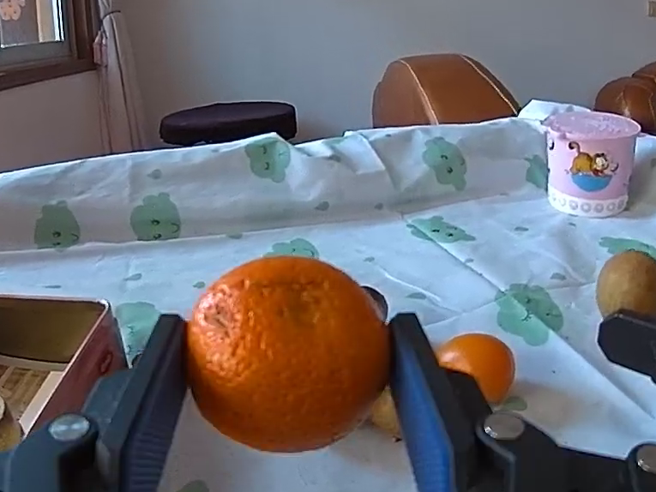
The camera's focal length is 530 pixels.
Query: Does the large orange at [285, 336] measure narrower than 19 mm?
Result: no
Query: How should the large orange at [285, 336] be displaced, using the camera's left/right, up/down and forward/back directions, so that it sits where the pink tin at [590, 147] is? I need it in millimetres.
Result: 275 mm to the right; 71 mm up; 316 mm forward
